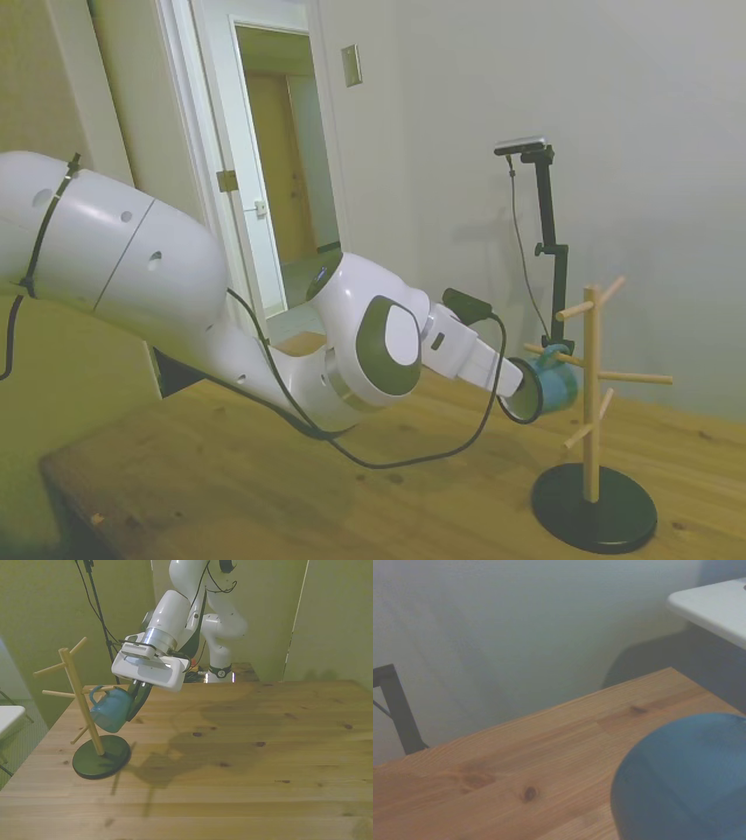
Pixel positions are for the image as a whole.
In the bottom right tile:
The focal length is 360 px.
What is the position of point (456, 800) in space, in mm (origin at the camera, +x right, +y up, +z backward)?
(-101, -98, -357)

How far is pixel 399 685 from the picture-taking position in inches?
18.74

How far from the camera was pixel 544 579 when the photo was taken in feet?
2.26

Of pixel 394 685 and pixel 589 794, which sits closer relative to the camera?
pixel 589 794

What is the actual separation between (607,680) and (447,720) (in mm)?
421

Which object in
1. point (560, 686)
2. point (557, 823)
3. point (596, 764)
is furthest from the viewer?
point (560, 686)

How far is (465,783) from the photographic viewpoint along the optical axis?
1.226 ft

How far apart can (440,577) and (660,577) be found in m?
0.51

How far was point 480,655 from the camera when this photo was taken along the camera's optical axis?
710 mm

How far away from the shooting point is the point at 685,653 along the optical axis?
1056 millimetres

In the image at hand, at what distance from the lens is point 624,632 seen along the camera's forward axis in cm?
88.1

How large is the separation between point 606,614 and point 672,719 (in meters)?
0.42

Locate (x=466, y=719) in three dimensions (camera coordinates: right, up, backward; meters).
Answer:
(-0.199, -0.040, -0.779)

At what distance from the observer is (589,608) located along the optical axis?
30.88 inches

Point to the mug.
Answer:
(682, 784)

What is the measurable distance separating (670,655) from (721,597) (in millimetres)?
284

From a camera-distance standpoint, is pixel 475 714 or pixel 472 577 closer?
pixel 472 577

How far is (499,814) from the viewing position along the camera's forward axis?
346 millimetres
